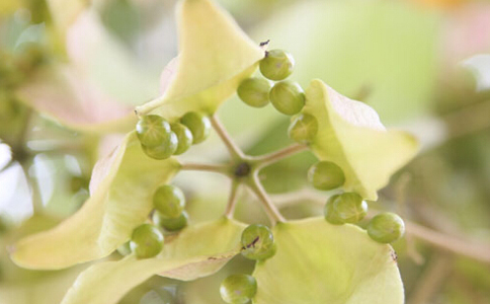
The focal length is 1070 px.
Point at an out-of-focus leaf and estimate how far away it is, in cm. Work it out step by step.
Pixel: (100, 212)
Endpoints: (23, 267), (173, 159)
Apparent size = √((173 − 23)² + (267 − 159)²) = 185 px
Real size ≈ 2.8 cm
Depth = focal length × real size ÷ apparent size = 1070 × 2.8 ÷ 185 = 16.2 cm
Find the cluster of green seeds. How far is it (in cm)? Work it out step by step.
Pixel: (279, 94)
Endpoints: (260, 61), (311, 140)
Apparent size = √((311 − 260)² + (140 − 61)²) = 94 px
Real size ≈ 1.5 cm
Depth = focal length × real size ÷ apparent size = 1070 × 1.5 ÷ 94 = 17.1 cm
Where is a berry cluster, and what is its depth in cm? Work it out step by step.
Pixel: (160, 219)
Endpoints: (136, 255), (181, 191)
Apparent size = √((181 − 136)² + (255 − 191)²) = 78 px
Real size ≈ 1.3 cm
Depth = focal length × real size ÷ apparent size = 1070 × 1.3 ÷ 78 = 17.8 cm
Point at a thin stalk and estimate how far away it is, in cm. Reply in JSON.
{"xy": [277, 155], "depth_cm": 17.4}
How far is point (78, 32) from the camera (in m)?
0.22
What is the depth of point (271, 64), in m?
0.16
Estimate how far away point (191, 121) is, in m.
0.17
